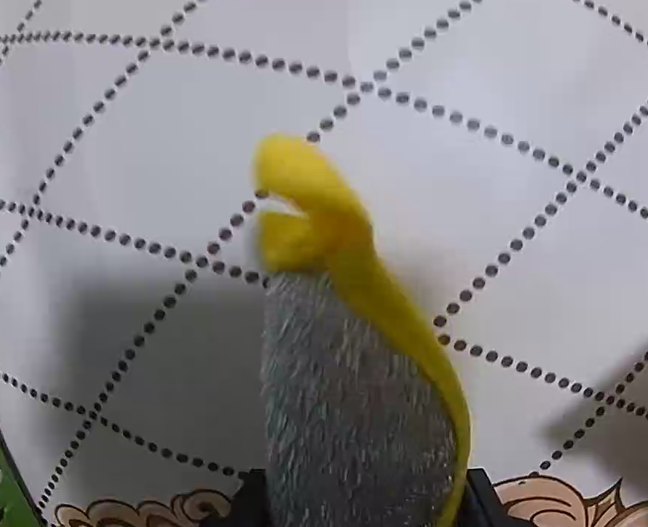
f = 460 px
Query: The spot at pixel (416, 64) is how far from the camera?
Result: 103 mm
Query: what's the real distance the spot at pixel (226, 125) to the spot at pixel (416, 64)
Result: 47 mm
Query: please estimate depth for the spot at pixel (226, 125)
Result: 106 mm
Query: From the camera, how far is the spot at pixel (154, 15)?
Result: 105 mm
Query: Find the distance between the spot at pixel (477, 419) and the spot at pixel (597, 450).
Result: 41 mm
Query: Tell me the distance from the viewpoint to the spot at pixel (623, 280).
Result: 103 mm
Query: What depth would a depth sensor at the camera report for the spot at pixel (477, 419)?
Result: 107 mm
